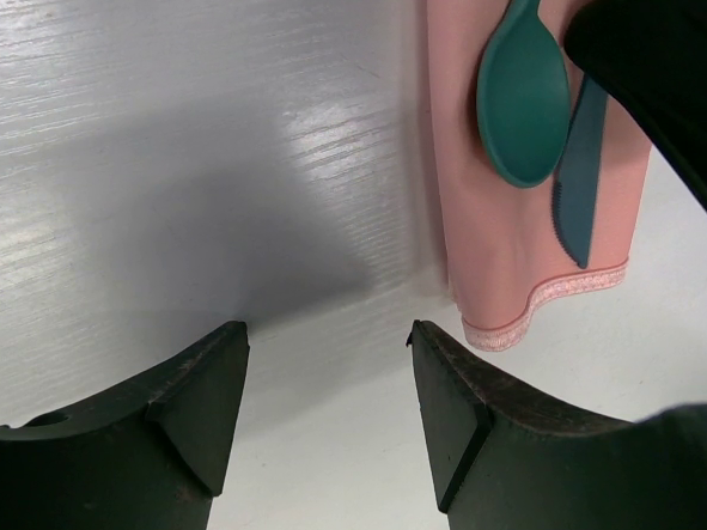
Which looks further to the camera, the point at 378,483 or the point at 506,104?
the point at 378,483

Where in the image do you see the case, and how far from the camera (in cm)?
(499, 247), 15.6 cm

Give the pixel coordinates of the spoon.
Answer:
(523, 92)

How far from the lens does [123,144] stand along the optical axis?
11.2 cm

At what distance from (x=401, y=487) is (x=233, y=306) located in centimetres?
14.6

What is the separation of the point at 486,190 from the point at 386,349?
7.2cm

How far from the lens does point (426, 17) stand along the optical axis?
0.415ft

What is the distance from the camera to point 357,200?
145mm

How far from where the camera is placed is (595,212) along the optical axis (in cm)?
17.1

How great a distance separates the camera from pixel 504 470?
0.062 metres

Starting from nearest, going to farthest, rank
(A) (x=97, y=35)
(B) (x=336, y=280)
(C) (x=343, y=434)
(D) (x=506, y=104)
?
(A) (x=97, y=35), (D) (x=506, y=104), (B) (x=336, y=280), (C) (x=343, y=434)

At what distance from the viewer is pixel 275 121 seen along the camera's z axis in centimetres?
12.4

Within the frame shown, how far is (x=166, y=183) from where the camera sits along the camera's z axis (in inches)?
4.74

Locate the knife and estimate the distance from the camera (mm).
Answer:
(578, 175), 160 mm

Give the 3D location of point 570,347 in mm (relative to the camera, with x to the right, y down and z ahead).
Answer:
(107, 41, 231)

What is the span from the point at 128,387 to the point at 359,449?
0.451 ft

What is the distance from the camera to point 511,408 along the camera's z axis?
0.076 m

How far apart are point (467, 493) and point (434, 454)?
0.029 meters

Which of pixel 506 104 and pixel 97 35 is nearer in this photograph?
pixel 97 35

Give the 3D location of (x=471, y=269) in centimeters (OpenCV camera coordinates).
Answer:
(4.0, 0.2, 15.9)
